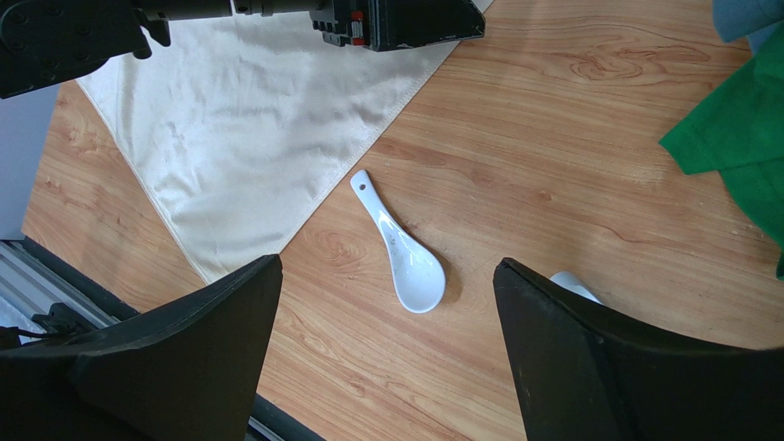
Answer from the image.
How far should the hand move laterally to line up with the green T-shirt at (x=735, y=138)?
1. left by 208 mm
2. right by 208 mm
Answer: 2. right by 208 mm
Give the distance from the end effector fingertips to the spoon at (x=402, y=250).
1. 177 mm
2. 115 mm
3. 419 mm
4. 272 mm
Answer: 1. 177 mm
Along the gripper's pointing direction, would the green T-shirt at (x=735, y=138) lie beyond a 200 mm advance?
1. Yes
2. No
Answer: 2. No
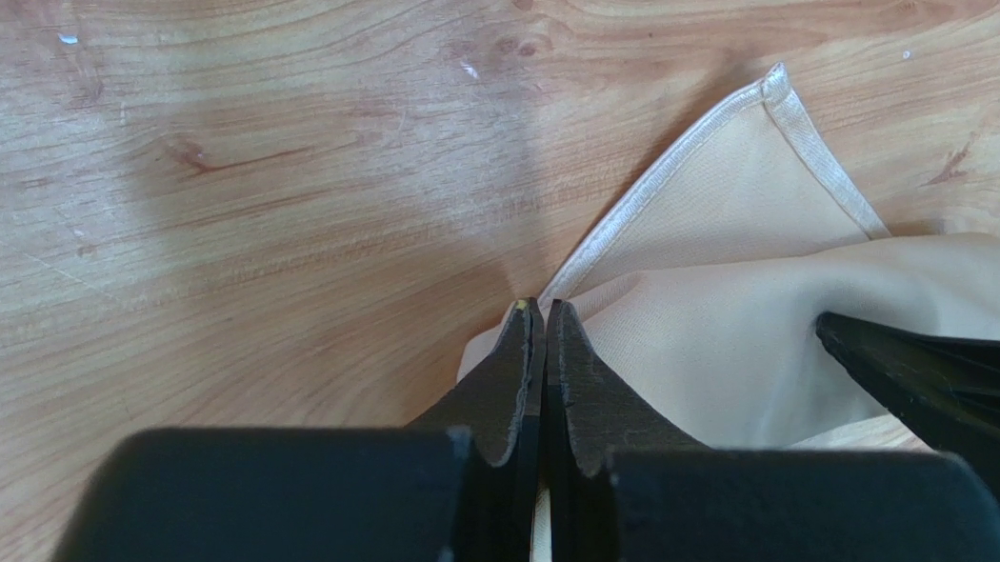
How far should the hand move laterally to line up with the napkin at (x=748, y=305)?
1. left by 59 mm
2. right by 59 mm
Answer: 2. right by 59 mm
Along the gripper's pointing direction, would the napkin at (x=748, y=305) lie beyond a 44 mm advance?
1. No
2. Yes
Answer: 1. No
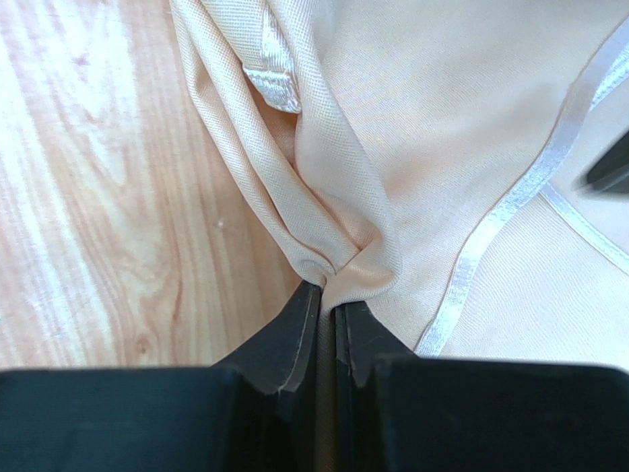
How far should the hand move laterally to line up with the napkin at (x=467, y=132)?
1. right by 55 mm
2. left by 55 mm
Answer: 1. right by 55 mm
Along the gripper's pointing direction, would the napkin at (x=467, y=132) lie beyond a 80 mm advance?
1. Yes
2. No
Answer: 2. No
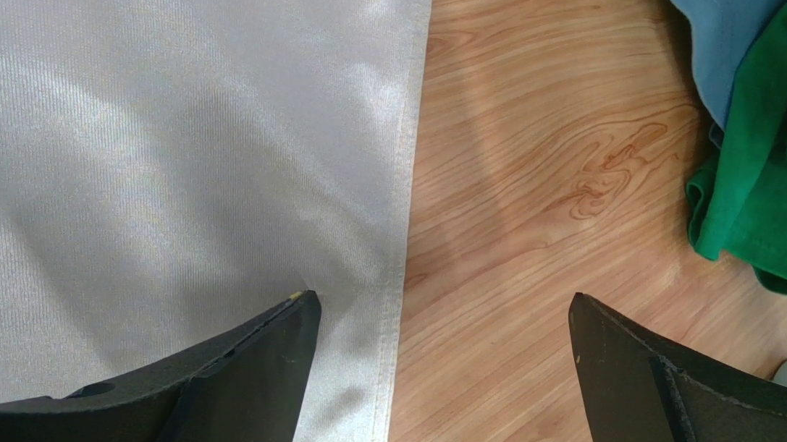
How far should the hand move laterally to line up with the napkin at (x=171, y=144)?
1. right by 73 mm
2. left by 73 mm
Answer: 2. left by 73 mm
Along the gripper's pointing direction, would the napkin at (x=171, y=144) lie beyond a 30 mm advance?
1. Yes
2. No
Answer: 2. No
